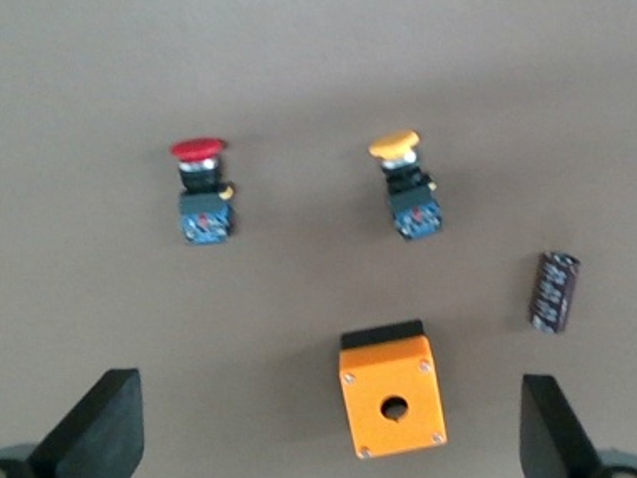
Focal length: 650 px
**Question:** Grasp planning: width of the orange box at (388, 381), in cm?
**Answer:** Something like 7.2cm.

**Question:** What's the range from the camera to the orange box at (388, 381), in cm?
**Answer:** Depth: 49.4cm.

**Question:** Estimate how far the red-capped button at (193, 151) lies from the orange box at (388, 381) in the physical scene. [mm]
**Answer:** That's roughly 230mm.

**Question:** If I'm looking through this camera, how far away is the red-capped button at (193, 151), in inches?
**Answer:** About 19.2in.

